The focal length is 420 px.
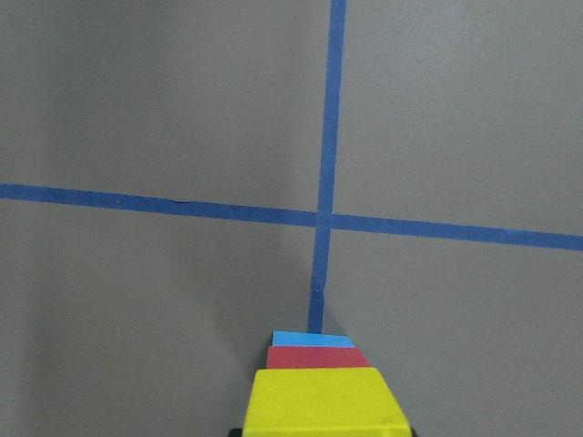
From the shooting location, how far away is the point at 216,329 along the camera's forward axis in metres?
0.280

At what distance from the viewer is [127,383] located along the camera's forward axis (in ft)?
0.916

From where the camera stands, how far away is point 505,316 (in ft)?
0.931

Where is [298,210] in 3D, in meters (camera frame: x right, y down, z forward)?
(0.005, -0.007, 0.282)

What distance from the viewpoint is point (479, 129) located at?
0.285m

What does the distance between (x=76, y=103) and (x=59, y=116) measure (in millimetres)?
15

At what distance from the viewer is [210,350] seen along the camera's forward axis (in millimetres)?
280

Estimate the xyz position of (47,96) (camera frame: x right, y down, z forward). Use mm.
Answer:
(-162, -83, 280)

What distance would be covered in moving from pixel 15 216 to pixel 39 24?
0.129 m

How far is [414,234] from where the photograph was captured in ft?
0.929

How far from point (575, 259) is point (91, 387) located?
13.19 inches

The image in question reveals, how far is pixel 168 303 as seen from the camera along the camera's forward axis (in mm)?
280

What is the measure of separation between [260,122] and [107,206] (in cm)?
11.6

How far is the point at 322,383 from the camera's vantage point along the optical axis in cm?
16.7

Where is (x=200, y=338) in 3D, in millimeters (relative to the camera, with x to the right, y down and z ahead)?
(-60, 78, 280)

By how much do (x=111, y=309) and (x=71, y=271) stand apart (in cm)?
3.6

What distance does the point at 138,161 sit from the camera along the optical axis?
281 mm

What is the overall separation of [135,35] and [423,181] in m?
0.215
